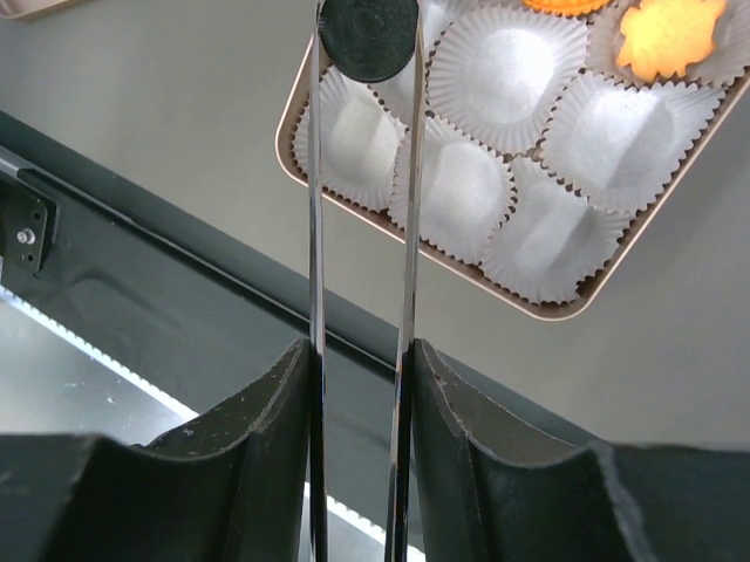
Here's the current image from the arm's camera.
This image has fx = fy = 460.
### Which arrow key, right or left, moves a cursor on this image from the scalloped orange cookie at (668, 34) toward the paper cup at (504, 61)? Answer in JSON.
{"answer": "left"}

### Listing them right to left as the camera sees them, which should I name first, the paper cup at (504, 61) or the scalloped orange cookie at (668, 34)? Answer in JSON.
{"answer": "the scalloped orange cookie"}

